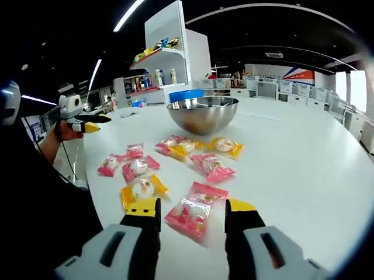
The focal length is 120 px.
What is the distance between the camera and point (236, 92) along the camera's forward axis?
2.21m

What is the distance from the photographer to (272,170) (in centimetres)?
17.9

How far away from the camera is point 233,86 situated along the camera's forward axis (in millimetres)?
2302

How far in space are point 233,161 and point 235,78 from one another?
251.7 cm

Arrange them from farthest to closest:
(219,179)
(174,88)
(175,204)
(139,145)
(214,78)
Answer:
(214,78)
(174,88)
(139,145)
(219,179)
(175,204)

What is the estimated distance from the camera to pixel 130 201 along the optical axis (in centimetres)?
14.1

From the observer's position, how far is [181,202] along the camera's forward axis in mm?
135

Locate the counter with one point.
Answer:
(304,175)

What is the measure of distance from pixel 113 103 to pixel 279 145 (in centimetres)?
175.6

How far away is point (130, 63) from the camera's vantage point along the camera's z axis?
167.60 inches

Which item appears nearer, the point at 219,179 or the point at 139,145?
the point at 219,179

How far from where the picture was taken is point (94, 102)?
481.5 centimetres

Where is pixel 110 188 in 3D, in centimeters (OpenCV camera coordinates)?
(-15.3, 9.0, 18.0)

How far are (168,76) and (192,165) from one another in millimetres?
1298

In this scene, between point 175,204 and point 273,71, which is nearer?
point 175,204

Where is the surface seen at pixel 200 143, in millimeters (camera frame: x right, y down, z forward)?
(19, 6, 282)

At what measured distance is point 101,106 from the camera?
472.1 cm

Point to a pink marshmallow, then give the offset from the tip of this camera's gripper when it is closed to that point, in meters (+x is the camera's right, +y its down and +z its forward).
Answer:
(192, 212), offset (-0.010, 0.026, -0.008)

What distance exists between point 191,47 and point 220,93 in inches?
56.07
